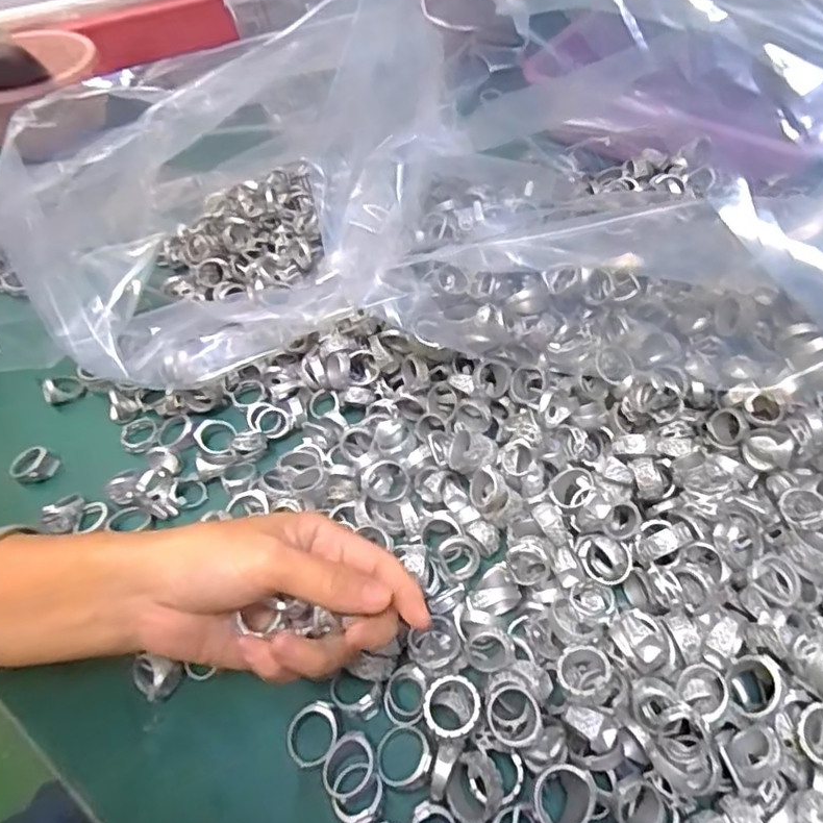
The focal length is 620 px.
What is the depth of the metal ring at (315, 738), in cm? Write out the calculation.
Edges: (313, 702), (312, 769)
Actual span: about 3.2 cm
Span in the image = sqrt((313 - 312)^2 + (769 - 702)^2) = 67 px
Depth = focal length * actual span / span in the image = 620 * 3.2 / 67 = 29.6 cm
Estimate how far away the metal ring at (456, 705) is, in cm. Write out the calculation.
Edges: (451, 675), (451, 739)
Actual span: about 3.0 cm
Span in the image = 739 - 675 = 64 px
Depth = focal length * actual span / span in the image = 620 * 3.0 / 64 = 29.1 cm
